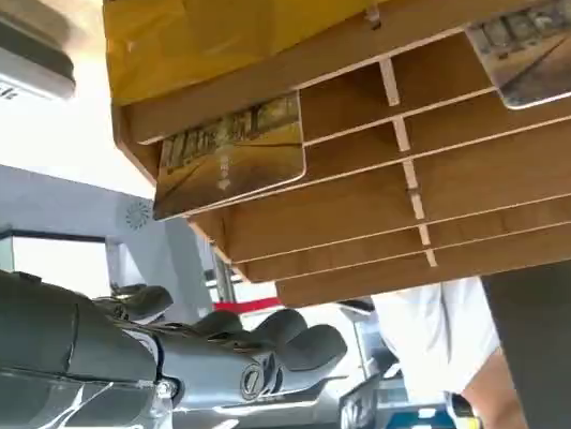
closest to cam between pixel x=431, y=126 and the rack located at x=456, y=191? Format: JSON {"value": "pixel x=431, y=126"}
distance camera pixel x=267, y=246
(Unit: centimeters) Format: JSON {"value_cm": 25.1}
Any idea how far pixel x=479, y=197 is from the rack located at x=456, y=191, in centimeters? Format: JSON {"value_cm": 1.0}
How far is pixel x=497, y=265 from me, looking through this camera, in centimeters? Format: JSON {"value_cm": 27.0}
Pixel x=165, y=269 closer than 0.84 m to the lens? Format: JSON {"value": false}
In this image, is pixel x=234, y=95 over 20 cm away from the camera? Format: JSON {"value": false}
